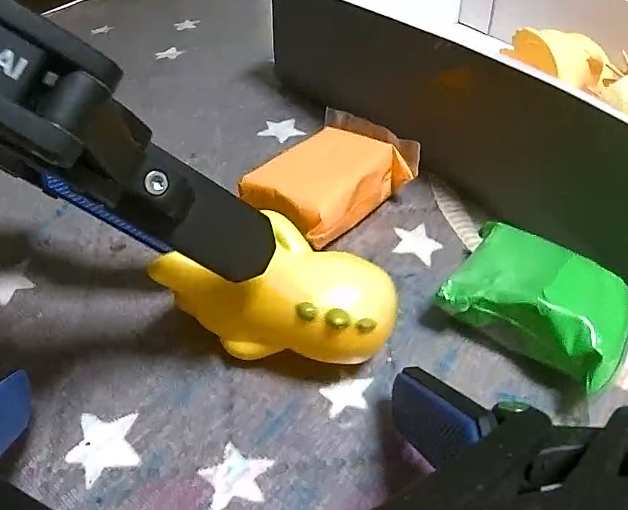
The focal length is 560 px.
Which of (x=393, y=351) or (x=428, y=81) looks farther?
(x=428, y=81)

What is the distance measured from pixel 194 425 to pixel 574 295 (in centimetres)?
12.1

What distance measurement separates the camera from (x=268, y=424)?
0.157 metres

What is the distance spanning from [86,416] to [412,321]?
0.111 meters

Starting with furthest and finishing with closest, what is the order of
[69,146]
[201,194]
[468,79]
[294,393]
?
1. [468,79]
2. [294,393]
3. [201,194]
4. [69,146]

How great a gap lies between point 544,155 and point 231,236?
0.124 metres

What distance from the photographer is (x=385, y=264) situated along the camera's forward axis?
0.209 metres

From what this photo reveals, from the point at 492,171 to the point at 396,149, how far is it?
0.041m

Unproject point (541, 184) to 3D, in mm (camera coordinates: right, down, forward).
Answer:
(88, -26, 200)

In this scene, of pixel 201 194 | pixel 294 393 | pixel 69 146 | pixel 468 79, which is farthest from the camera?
pixel 468 79

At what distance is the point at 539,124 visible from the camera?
18.7 centimetres

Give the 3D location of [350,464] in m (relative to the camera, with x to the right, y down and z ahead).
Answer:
(0.012, 0.058, 0.147)

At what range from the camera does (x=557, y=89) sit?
173 mm

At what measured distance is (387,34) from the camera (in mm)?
226

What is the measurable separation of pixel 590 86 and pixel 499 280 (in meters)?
0.147

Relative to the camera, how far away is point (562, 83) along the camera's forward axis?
6.87 inches

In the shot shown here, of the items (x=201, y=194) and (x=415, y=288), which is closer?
(x=201, y=194)

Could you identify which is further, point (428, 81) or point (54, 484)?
point (428, 81)

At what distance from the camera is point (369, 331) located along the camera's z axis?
155 mm

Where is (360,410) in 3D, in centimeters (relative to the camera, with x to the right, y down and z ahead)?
(1.5, 4.6, 16.1)

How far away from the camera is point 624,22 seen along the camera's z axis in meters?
0.293

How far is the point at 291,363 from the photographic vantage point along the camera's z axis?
17.2 cm

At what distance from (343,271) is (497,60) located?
0.099 m
